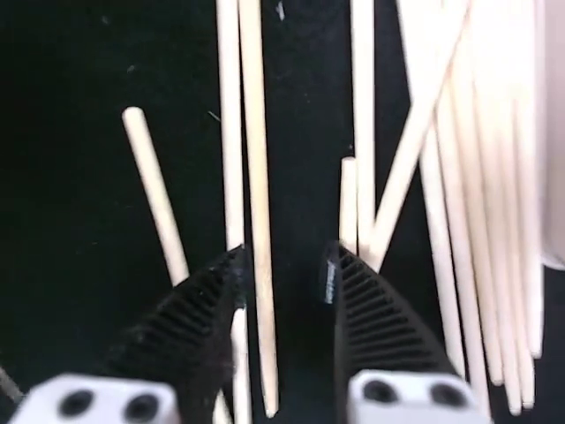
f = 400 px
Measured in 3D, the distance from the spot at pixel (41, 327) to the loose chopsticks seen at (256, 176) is 10.0 centimetres.
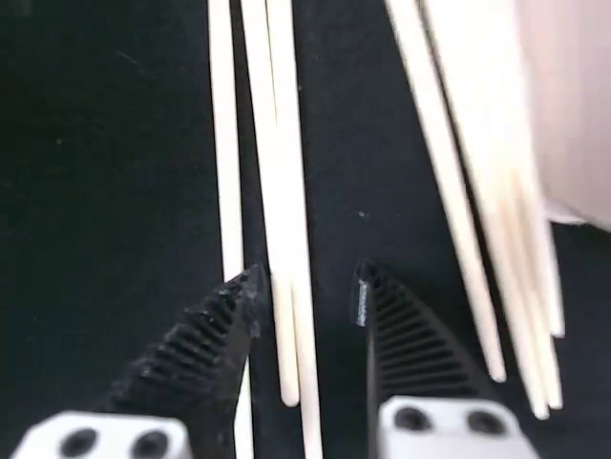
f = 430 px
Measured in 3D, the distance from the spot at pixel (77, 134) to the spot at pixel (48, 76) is 1.6 centimetres.
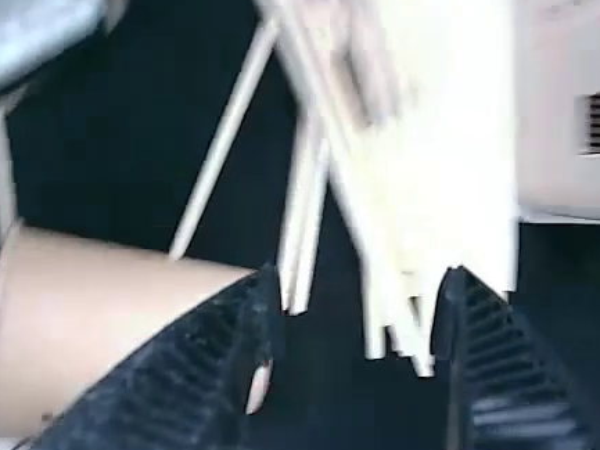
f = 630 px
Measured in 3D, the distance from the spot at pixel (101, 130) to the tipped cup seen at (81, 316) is 8.7 centimetres.
